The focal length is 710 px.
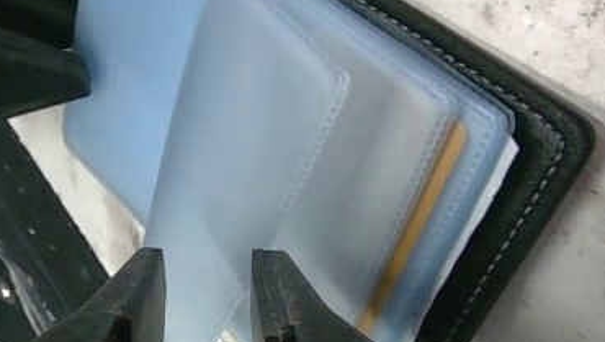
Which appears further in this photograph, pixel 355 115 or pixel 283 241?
pixel 283 241

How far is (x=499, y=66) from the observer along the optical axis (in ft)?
0.439

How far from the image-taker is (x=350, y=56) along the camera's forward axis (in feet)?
0.481

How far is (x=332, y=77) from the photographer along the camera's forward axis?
0.147 meters

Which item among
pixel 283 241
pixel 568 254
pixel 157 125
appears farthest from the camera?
pixel 157 125

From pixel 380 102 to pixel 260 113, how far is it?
32mm

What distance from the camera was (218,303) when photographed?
184 millimetres

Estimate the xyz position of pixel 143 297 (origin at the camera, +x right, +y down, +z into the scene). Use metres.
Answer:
(-0.025, 0.020, 0.110)

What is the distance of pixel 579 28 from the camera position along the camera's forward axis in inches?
4.92

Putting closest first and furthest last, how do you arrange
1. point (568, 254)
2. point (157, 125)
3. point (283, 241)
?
point (568, 254) → point (283, 241) → point (157, 125)

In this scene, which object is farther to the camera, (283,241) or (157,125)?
(157,125)

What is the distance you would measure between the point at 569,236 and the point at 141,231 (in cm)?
14.9

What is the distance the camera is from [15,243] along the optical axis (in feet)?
1.050

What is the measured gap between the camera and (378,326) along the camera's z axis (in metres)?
0.156

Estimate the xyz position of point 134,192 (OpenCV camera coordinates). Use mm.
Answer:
(-51, 6, 211)

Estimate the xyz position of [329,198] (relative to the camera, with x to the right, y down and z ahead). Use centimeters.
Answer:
(0.5, 0.6, 15.8)

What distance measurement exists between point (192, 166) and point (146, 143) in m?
0.023

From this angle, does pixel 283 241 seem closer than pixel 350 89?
No

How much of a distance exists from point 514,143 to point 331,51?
0.140 ft

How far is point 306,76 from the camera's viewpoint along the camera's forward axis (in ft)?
0.498

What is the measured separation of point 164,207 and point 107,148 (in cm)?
3.0

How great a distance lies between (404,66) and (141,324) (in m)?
0.071

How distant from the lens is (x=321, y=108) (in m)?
0.150
